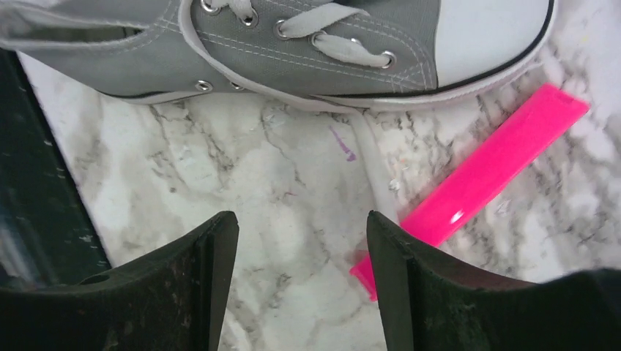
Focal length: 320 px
Prompt: If you widened the canvas to add room next to the pink bar at <551, 111> on the side away from the grey sneaker at <378, 54>, which edge would you extend, left or right?
Response: right

Prompt: If the camera image were flipped horizontally, on which side of the pink bar at <551, 111> would the grey sneaker at <378, 54> appear, left or right?
Response: right

